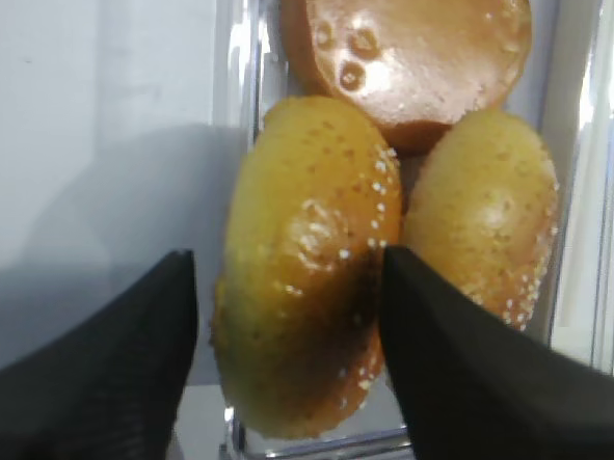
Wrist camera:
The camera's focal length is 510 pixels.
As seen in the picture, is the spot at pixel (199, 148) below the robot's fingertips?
no
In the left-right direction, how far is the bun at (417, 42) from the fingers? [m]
right: 0.045 meters
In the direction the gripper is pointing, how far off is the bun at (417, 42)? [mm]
roughly 74 millimeters
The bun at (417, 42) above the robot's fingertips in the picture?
yes
